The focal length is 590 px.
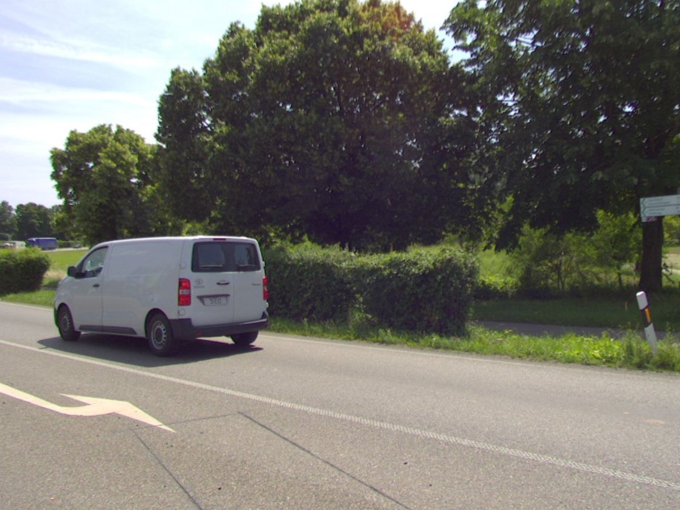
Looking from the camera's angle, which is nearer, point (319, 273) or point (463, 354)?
point (463, 354)

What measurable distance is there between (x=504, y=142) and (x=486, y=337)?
8.49 m

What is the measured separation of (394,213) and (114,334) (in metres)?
9.68

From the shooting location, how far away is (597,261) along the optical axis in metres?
22.9

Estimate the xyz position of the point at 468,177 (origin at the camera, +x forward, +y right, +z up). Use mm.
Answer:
(21111, 4605, 2704)

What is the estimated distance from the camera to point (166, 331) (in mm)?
9090

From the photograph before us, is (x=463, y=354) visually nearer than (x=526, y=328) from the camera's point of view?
Yes

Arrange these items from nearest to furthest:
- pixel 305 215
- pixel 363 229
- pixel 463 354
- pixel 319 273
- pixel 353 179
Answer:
pixel 463 354
pixel 319 273
pixel 353 179
pixel 305 215
pixel 363 229

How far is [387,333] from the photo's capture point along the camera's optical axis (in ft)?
37.0

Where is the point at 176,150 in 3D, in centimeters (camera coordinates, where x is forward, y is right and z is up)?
(1793, -490, 306)

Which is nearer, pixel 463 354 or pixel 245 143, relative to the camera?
pixel 463 354

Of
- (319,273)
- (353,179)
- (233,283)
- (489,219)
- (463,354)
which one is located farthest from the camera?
(489,219)

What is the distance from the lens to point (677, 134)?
58.4 ft

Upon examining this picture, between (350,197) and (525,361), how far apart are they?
27.0ft

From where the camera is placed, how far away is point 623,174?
46.8 ft

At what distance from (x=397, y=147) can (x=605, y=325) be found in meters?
7.14

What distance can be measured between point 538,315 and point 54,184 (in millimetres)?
29192

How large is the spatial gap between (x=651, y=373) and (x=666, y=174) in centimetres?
922

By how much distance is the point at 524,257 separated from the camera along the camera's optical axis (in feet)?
79.1

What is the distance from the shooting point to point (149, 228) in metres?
33.1

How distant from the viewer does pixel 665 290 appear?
18465 mm

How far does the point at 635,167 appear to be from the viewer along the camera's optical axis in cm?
1468

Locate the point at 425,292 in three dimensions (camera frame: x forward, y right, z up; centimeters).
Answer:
(1107, 160, -68)
